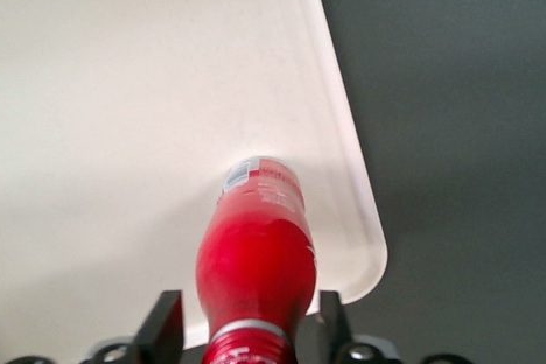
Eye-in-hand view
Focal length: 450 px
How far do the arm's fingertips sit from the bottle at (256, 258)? The gap is 19 mm.
